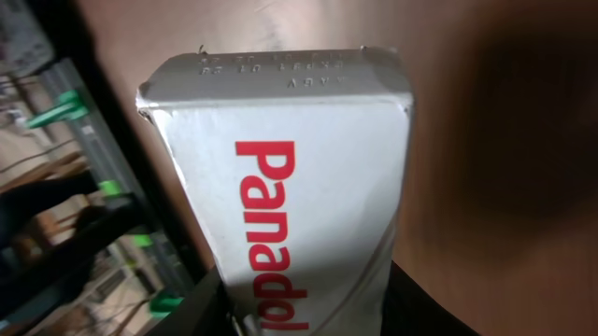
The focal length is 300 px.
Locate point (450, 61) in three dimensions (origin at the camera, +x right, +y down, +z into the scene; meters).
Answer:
(0.074, -0.051, 0.144)

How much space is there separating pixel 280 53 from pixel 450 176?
14.3cm

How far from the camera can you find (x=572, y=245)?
15.8cm

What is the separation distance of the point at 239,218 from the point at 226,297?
0.03m

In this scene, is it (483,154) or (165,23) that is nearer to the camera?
(483,154)

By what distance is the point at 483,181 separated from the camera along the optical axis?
0.16 m

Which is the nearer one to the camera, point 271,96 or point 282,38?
point 271,96

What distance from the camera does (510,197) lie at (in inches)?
6.31

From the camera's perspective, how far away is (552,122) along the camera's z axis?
0.14m

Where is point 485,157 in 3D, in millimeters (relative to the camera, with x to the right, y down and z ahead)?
(99, -5, 157)

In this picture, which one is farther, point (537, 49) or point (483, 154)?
point (483, 154)

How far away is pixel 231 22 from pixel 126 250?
28.5 centimetres

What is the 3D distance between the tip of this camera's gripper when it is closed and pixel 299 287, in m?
0.02

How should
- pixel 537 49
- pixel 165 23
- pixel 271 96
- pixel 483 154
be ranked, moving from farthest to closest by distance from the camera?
1. pixel 165 23
2. pixel 483 154
3. pixel 537 49
4. pixel 271 96

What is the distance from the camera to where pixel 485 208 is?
0.17m

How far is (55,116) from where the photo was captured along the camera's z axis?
256 mm

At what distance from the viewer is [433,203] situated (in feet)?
0.59

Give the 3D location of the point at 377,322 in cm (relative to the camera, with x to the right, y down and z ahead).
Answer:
(2.1, 4.1, 8.0)

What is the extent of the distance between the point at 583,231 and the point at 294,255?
170 mm

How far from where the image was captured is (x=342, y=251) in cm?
6.5

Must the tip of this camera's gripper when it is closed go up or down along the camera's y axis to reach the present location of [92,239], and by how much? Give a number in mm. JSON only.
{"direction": "down", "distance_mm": 29}

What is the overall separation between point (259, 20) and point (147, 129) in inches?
5.76

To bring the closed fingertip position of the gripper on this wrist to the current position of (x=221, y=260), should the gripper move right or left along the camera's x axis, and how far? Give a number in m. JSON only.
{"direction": "left", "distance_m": 0.017}

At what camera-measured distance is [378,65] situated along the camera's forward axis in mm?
56

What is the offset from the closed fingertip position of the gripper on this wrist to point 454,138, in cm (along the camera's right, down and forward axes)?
(8.4, -5.0, 6.5)

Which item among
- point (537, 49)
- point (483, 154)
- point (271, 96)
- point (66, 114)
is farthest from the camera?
point (66, 114)
